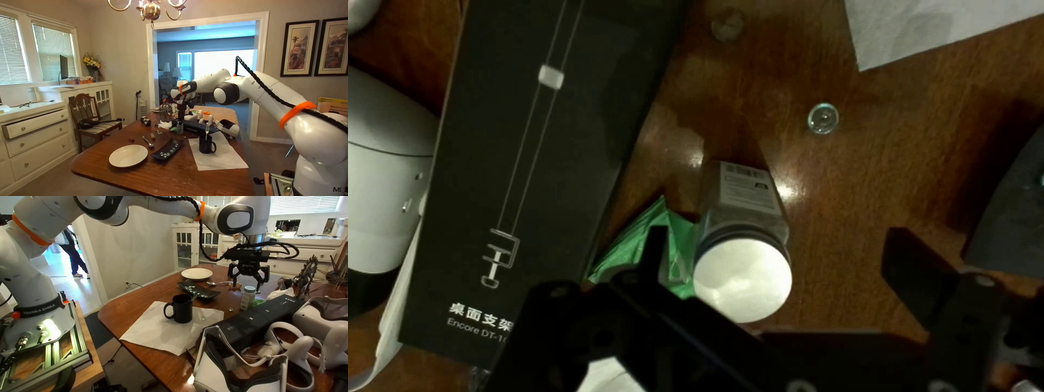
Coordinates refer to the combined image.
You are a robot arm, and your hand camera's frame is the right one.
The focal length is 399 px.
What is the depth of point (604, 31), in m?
0.170
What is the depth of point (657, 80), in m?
0.183
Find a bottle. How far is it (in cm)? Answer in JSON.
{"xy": [743, 244], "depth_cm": 16.0}
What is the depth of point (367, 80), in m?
0.217
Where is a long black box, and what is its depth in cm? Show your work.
Pixel: (576, 190)
Endpoints: (439, 138), (612, 193)
Size in pixels = √((612 − 439)² + (193 − 138)²) = 182 px
True size ≈ 8.5 cm
Depth = focal length × true size ÷ size in pixels = 399 × 8.5 ÷ 182 = 18.6 cm
